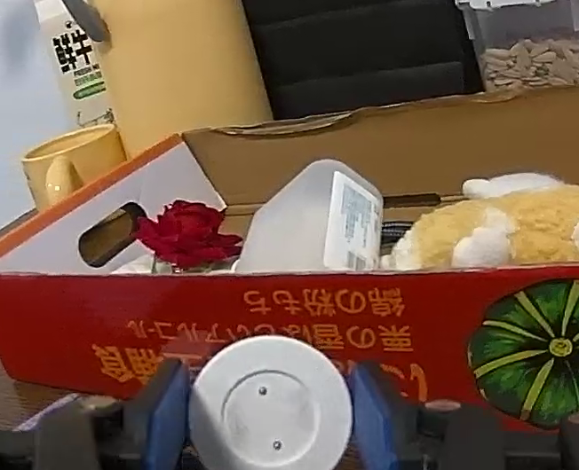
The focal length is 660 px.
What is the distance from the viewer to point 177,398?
11.6 centimetres

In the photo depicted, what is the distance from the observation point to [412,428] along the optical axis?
9.9 cm

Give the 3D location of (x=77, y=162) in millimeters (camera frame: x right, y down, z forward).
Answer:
(-184, -63, 553)

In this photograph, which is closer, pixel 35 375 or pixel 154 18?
pixel 35 375

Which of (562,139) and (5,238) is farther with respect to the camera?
(562,139)

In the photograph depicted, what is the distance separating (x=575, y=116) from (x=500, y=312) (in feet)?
0.75

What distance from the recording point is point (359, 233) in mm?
266

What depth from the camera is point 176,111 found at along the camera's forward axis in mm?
540

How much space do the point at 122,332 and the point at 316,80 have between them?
0.41 m

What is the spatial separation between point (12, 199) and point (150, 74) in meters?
0.67

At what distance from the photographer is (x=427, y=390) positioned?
0.737 feet

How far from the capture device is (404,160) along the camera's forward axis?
435 mm

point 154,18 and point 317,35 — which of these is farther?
point 317,35

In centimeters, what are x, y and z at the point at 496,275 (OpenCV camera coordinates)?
(6.2, 1.2, 19.2)

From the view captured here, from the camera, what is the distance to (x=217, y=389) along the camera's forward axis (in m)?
0.12

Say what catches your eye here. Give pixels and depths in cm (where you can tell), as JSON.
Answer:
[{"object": "white round disc", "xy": [271, 434], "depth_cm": 12.2}, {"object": "yellow jug", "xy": [171, 24], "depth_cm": 51.5}, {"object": "red cardboard box", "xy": [318, 334]}]

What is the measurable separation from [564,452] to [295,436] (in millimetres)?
54

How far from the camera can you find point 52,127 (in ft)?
3.16
